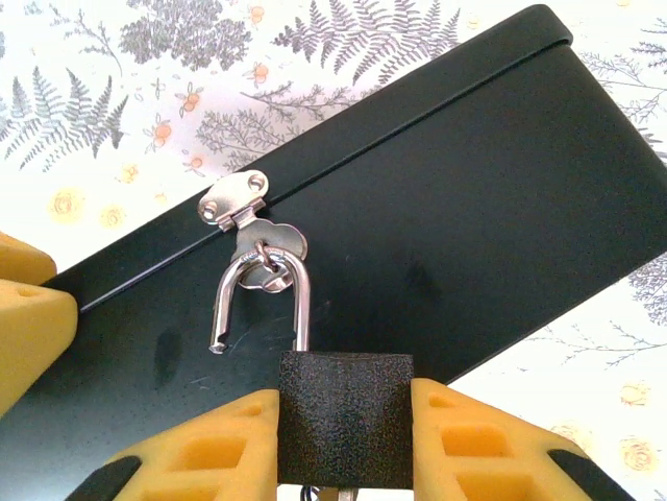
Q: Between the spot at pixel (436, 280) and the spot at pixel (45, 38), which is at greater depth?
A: The spot at pixel (45, 38)
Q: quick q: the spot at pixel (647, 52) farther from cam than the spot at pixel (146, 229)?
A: Yes
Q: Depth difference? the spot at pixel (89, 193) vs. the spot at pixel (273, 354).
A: 8 in
